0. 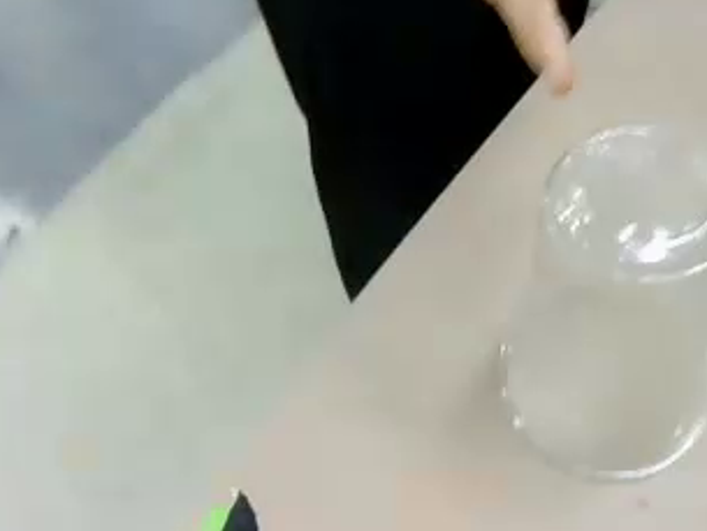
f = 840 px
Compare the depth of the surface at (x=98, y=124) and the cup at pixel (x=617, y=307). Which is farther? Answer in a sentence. My answer is the surface at (x=98, y=124).
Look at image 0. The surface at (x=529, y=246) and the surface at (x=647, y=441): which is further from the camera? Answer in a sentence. That's the surface at (x=529, y=246).
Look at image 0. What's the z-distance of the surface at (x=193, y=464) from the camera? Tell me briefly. About 1.32 m.
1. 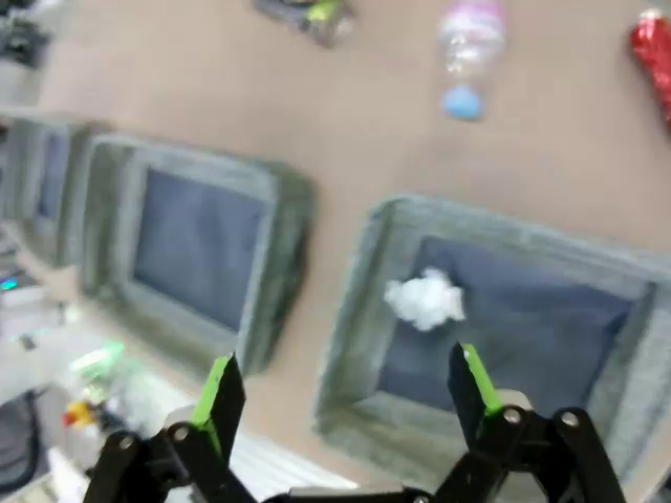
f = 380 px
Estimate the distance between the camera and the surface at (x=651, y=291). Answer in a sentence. The surface at (x=651, y=291) sits about 0.24 m away.
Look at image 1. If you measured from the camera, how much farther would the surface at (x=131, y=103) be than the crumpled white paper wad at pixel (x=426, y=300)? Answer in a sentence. The surface at (x=131, y=103) is farther by 0.17 m.
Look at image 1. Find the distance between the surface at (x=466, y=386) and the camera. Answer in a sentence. It's 0.12 m away.
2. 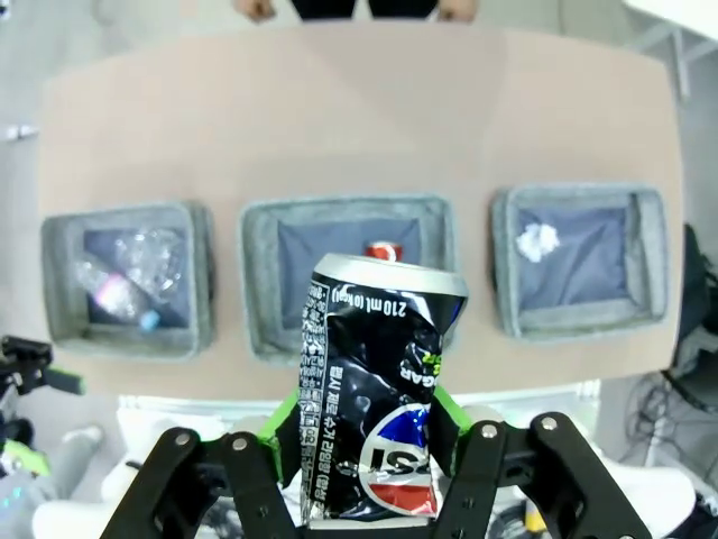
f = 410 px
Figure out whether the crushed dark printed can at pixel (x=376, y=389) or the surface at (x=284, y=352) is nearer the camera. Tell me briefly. the crushed dark printed can at pixel (x=376, y=389)
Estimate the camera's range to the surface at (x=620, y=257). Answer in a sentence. The depth is 0.59 m.
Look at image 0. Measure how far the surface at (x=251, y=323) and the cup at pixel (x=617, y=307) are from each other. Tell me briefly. Estimated: 1.26 m.
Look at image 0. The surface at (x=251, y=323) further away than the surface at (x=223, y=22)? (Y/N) N
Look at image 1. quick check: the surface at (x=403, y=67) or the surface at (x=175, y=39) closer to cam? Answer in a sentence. The closer one is the surface at (x=403, y=67).
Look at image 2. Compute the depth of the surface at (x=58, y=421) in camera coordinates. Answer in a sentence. The camera is 1.62 m from the surface at (x=58, y=421).
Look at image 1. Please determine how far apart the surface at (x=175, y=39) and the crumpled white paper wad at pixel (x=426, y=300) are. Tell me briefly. Roughly 0.47 m.
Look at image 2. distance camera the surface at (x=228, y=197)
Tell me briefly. About 0.59 m from the camera.
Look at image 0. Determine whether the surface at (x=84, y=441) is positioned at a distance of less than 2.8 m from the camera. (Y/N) Y
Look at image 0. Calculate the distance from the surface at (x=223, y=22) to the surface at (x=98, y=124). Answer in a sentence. It comes to 0.42 m.
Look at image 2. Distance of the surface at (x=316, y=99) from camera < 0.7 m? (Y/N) Y
